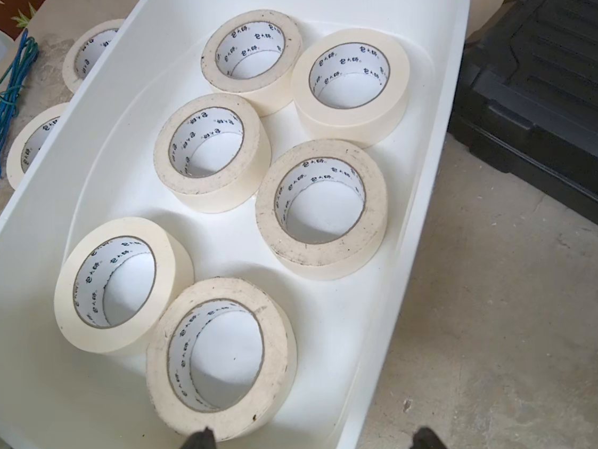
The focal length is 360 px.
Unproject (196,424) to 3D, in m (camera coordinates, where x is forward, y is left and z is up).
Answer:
(0.256, 0.075, -0.137)

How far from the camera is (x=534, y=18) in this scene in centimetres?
29.8

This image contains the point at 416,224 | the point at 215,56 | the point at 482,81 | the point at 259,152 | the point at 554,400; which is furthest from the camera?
the point at 215,56

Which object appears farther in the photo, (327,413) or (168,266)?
(168,266)

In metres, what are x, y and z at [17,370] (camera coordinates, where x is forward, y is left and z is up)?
(0.286, 0.224, -0.109)

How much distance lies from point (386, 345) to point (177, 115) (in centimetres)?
30.9

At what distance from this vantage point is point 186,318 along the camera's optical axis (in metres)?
0.294

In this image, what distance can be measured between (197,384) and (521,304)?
27.6 centimetres

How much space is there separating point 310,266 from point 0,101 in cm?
48.7

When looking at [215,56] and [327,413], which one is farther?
[215,56]

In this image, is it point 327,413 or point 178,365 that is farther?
point 178,365

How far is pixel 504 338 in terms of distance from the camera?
0.275m

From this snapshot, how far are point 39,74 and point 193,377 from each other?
482mm

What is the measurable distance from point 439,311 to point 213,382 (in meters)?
0.199

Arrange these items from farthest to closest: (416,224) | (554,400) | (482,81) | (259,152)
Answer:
(259,152), (482,81), (554,400), (416,224)

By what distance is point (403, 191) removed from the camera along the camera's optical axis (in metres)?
0.337

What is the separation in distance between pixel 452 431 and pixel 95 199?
38.0cm

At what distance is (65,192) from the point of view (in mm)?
346

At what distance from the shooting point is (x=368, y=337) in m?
0.285

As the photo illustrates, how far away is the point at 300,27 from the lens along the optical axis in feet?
1.442

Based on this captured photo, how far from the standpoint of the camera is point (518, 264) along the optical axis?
295mm

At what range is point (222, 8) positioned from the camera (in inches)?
17.52

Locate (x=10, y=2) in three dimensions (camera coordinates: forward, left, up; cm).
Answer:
(61.8, 47.1, 33.5)
